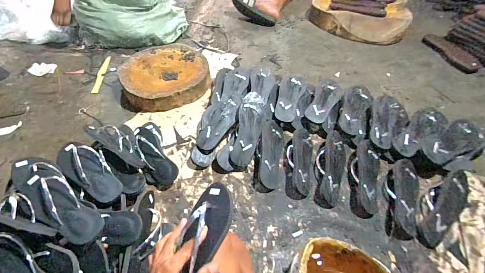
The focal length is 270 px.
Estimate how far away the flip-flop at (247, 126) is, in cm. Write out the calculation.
Edge pixels: (257, 92), (237, 170)
Actual span ≈ 26.8 cm
Span in pixels = √((257 - 237)² + (170 - 92)²) = 81 px
Depth = focal length × actual span / span in pixels = 270 × 26.8 / 81 = 89.3 cm
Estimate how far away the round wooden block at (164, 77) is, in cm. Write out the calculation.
Edge pixels: (118, 77), (210, 77)
Actual span ≈ 39.6 cm
Span in pixels = 210 - 118 = 92 px
Depth = focal length × actual span / span in pixels = 270 × 39.6 / 92 = 116.2 cm
